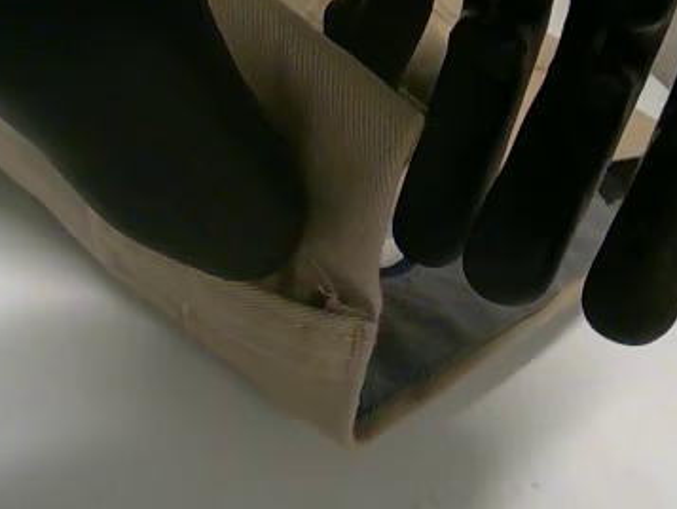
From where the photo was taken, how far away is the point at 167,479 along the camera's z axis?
0.130 m

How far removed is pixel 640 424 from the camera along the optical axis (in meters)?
0.221

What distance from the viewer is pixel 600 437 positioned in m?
0.205

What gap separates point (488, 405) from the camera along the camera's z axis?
191 millimetres

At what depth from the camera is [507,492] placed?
0.170 meters

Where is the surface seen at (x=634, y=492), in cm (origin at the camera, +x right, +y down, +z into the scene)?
(8.1, 6.5, 19.3)

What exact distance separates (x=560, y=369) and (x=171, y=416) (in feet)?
0.421

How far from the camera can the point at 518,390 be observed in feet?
0.667

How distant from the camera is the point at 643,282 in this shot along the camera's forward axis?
0.109m

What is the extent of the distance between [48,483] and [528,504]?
106 millimetres

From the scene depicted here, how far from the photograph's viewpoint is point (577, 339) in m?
0.241

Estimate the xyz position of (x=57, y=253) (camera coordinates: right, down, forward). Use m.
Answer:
(-0.057, 0.000, 0.159)

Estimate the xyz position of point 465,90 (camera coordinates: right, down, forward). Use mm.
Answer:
(23, -29, 136)

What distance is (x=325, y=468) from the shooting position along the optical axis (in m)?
0.149
